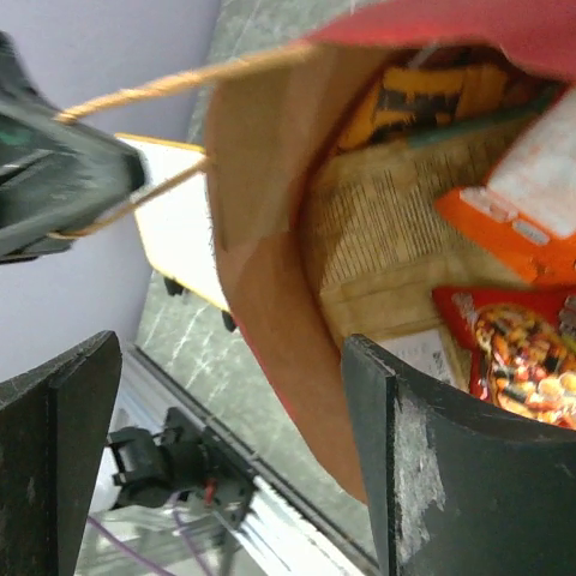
**Question:** Someone wants to drag the big tan-orange bag near (283, 102) to the red chip packet near (547, 347). Do they drag it right or left in the picture?
**Answer:** right

**Question:** vertically in the picture, does the red chip packet near (547, 347) go down or up to reach the big tan-orange bag near (283, 102)?
**Answer:** up

**Question:** would the gripper's fingertips end up beyond the big tan-orange bag near (283, 102) after going 50 mm forward?
**Answer:** nope

